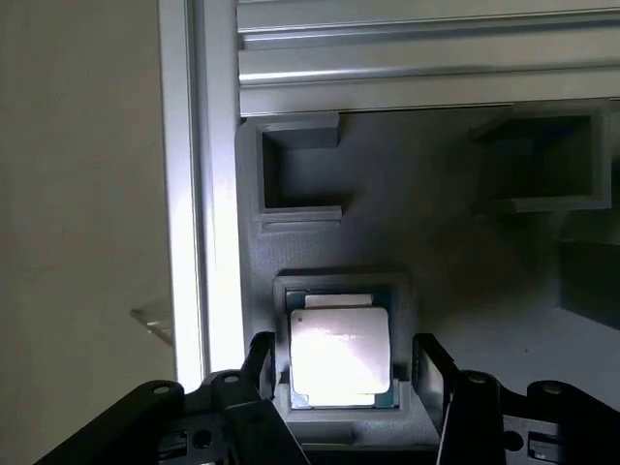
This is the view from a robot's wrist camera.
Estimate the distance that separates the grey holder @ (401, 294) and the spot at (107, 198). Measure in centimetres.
~104.3 centimetres.
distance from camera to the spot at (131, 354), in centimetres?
~101.6 centimetres.
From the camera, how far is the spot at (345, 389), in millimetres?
~160 millimetres.
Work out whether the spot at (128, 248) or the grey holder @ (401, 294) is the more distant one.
The spot at (128, 248).
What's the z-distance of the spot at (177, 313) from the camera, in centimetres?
~18.3 centimetres.
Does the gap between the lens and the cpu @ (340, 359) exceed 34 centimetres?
No.
